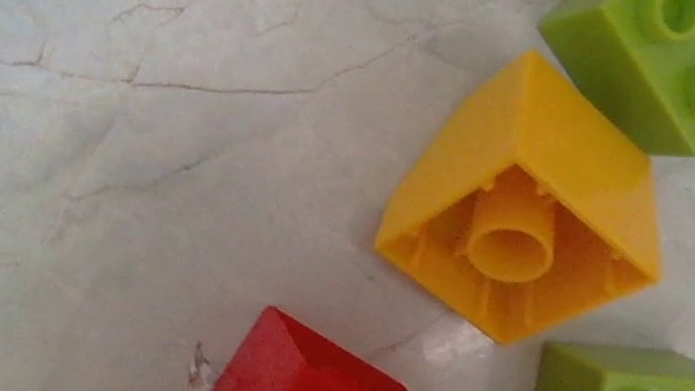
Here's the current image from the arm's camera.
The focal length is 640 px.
the orange lego near (524, 221) - width	3.9 cm
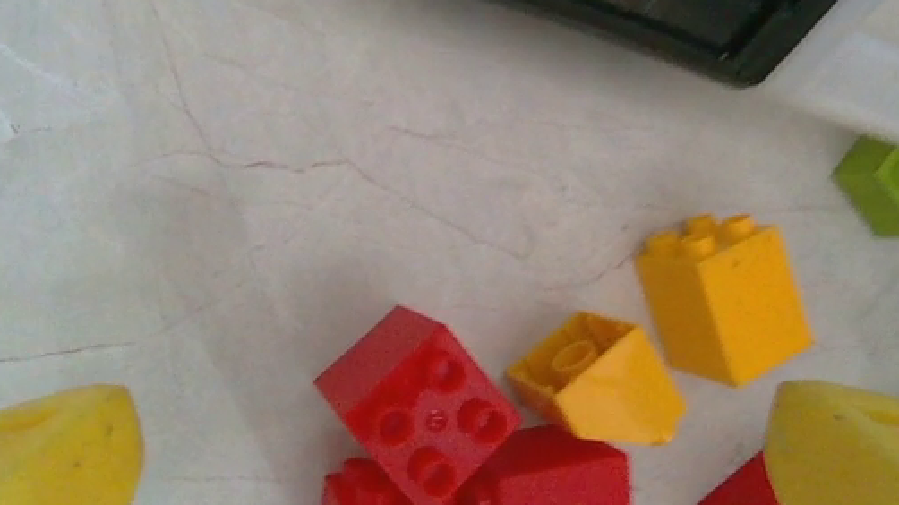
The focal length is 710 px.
the red lego near (407, 389) - width	3.1 cm
